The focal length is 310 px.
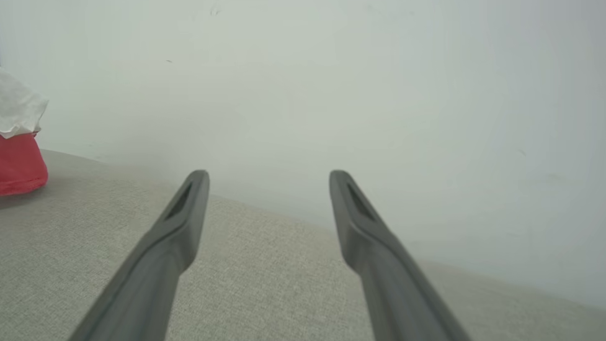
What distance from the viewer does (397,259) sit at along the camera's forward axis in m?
0.075

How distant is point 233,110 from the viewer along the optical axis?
0.559 metres

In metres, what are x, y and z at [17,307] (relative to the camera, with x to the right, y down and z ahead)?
(-0.211, 0.103, 0.197)

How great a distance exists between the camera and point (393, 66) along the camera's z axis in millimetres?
459

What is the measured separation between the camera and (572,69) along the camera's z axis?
0.401 m

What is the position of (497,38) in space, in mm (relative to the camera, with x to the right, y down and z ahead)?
(252, -172, 412)

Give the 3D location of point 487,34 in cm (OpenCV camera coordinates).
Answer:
(24.1, -17.9, 41.4)

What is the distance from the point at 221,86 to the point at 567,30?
50.2cm

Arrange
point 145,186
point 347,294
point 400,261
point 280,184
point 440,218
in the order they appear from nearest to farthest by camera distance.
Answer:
1. point 400,261
2. point 347,294
3. point 145,186
4. point 440,218
5. point 280,184

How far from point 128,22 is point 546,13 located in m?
0.687

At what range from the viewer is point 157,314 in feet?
0.215

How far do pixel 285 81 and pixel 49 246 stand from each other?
39.9 cm

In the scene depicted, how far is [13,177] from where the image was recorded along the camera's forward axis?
0.305 metres

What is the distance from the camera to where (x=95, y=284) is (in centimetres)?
22.9

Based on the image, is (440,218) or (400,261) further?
(440,218)

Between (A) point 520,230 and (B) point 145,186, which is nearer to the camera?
(B) point 145,186

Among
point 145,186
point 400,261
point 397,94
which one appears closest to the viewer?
point 400,261

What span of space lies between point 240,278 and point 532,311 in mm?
263

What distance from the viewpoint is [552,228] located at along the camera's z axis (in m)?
0.471

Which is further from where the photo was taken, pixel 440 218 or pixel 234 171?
pixel 234 171

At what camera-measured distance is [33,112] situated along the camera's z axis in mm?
313

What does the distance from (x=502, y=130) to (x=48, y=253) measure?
0.563 m

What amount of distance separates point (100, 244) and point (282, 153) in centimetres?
34.1
